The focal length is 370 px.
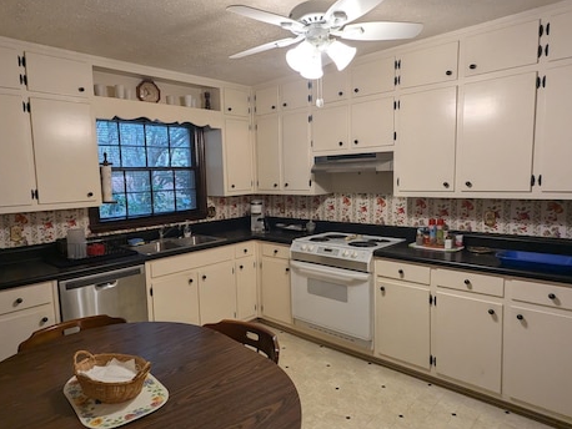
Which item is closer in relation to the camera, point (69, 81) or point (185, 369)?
point (185, 369)

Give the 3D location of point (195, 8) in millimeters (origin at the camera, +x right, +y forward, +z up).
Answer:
(-501, 2006, 1130)

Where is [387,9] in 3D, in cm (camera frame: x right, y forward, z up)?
(57, 220, 118)

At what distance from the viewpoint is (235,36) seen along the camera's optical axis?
96.8 inches

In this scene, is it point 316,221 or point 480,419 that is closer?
point 480,419

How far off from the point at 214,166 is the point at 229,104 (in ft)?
2.10

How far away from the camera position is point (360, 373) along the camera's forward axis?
287cm

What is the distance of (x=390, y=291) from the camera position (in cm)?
283

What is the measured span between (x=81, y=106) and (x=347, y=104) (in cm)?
210

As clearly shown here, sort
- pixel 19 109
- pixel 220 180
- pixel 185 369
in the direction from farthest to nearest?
1. pixel 220 180
2. pixel 19 109
3. pixel 185 369

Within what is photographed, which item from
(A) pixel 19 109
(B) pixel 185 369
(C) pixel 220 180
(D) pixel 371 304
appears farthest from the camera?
(C) pixel 220 180

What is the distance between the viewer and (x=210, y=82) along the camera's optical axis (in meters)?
3.53

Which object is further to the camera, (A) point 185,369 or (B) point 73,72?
(B) point 73,72

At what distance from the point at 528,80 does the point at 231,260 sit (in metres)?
2.57

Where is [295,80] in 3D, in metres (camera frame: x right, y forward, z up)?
(0.07, 3.57, 1.28)

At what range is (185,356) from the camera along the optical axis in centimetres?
145

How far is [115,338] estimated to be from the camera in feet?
5.27

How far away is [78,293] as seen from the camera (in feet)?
7.70

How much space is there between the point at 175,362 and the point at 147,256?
154cm

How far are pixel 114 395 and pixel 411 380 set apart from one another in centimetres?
231

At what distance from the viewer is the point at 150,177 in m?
3.45

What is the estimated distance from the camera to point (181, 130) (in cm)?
370

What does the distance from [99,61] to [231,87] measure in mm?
1334
